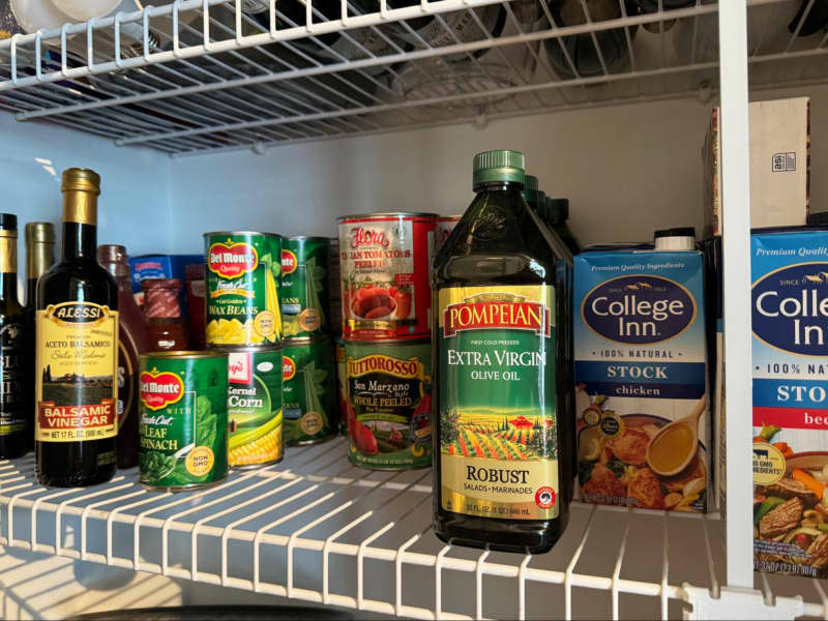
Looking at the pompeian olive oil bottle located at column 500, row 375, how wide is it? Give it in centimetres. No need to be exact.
9 cm

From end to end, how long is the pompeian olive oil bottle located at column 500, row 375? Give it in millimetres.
268 mm

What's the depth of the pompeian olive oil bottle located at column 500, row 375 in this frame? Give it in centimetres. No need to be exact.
66 cm

